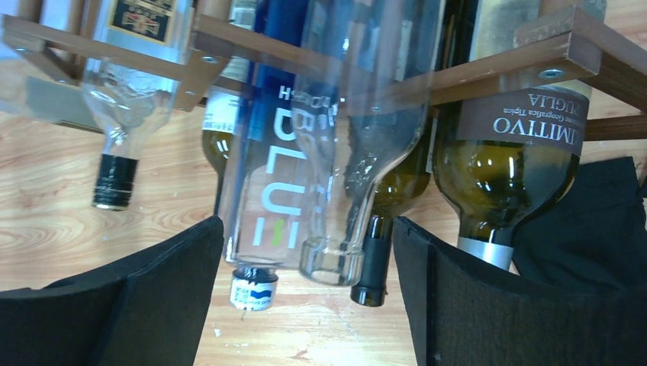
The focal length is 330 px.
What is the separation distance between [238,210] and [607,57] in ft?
0.646

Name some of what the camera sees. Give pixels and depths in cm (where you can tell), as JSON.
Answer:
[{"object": "green wine bottle", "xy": [504, 168], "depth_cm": 16.3}, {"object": "clear bottle", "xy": [358, 137]}, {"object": "blue-labelled bottle", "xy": [267, 176], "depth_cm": 21.7}]

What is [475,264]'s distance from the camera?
0.089 meters

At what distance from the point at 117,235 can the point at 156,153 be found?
0.138 metres

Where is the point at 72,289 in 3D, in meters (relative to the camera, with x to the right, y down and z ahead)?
(-0.050, 0.022, 0.066)

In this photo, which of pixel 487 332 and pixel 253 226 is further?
pixel 253 226

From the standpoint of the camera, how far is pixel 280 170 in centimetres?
22.0

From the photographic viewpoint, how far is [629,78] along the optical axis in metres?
0.125

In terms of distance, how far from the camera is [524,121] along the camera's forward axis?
0.156 meters

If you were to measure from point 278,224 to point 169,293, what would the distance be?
126 millimetres

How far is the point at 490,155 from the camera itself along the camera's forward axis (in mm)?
164

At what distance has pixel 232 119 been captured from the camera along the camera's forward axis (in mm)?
295

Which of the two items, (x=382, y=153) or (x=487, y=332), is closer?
(x=487, y=332)

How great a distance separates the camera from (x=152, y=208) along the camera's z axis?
1.532ft

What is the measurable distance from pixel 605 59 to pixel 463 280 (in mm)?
101

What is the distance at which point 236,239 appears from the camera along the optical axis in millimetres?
216

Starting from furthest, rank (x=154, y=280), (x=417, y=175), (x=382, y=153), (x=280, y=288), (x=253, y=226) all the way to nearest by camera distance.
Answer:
(x=280, y=288) → (x=417, y=175) → (x=253, y=226) → (x=382, y=153) → (x=154, y=280)

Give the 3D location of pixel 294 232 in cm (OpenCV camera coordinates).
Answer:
(-1.8, 3.5, 22.7)
